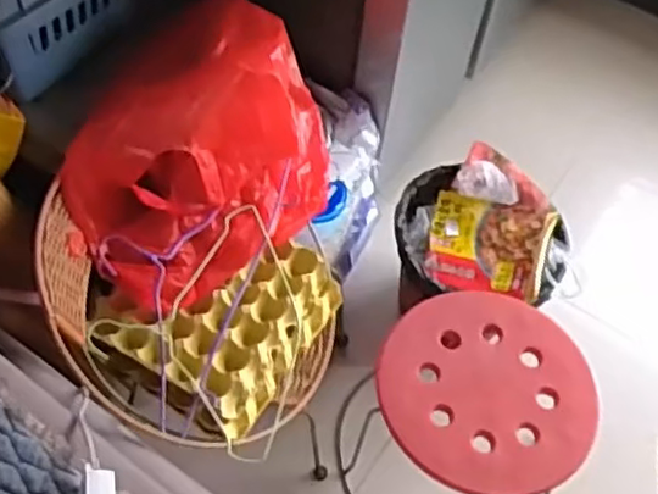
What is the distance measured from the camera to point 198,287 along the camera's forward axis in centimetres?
118.1

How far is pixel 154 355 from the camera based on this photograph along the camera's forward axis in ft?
3.730

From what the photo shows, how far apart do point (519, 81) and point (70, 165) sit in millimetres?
1297

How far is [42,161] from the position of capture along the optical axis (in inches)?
46.78

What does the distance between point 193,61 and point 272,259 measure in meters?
0.325

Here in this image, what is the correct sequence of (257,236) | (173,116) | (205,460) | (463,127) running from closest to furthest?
(173,116) < (257,236) < (205,460) < (463,127)

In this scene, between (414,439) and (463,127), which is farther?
(463,127)

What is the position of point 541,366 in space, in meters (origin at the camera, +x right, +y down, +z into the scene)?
(0.317, 0.178, 1.246)

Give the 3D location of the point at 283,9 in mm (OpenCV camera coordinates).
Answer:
(-80, -420, 1405)

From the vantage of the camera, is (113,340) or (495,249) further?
(495,249)

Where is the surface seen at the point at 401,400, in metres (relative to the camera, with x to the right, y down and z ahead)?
(0.104, 0.222, 1.196)

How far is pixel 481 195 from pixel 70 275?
2.439 ft

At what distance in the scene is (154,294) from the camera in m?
1.143

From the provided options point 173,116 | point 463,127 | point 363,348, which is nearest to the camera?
point 173,116

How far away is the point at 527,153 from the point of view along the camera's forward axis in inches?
80.77

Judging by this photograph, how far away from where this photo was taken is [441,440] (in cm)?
117.6

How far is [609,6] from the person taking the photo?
2372 millimetres

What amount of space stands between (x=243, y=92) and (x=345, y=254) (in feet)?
1.526

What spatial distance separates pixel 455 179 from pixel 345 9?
1.184 feet

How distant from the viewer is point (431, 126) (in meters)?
1.945

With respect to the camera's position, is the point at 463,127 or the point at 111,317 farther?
the point at 463,127

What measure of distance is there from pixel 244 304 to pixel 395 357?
0.243 m

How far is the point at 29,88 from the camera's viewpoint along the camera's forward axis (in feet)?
3.781
